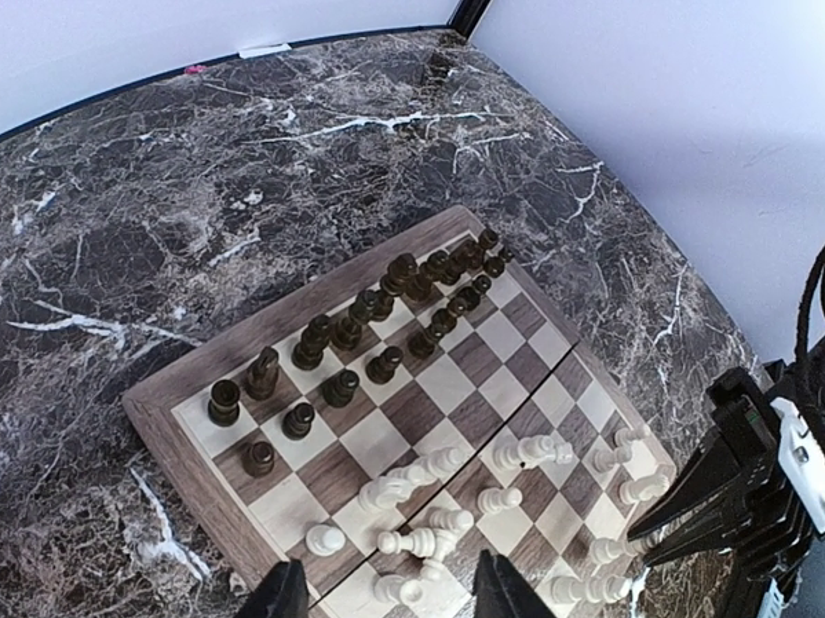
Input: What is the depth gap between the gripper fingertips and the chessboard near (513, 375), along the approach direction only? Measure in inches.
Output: around 8.1 inches
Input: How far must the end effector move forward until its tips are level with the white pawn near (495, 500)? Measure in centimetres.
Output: around 12.7 centimetres
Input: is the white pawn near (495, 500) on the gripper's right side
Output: yes
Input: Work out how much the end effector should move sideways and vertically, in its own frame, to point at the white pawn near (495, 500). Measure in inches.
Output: right by 2.4 inches and down by 4.0 inches
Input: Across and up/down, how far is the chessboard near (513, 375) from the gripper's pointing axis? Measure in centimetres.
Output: right by 8.5 centimetres and down by 6.5 centimetres
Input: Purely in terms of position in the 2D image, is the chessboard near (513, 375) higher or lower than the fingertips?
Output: higher
